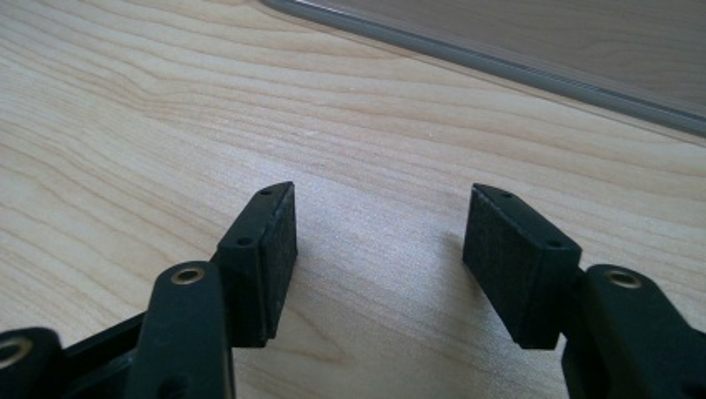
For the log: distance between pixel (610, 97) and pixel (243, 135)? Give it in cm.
13.7 centimeters
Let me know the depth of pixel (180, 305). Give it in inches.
2.2 inches
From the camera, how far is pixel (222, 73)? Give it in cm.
14.4 centimeters
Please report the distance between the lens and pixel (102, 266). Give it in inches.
4.1 inches
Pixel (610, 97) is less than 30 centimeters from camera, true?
yes
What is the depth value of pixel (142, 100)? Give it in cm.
13.7 centimeters
